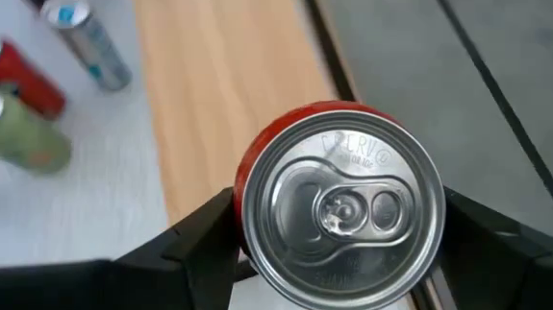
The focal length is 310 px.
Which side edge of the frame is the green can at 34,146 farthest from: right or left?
right

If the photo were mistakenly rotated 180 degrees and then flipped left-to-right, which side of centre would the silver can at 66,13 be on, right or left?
left

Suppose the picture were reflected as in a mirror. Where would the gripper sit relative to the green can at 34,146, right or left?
left

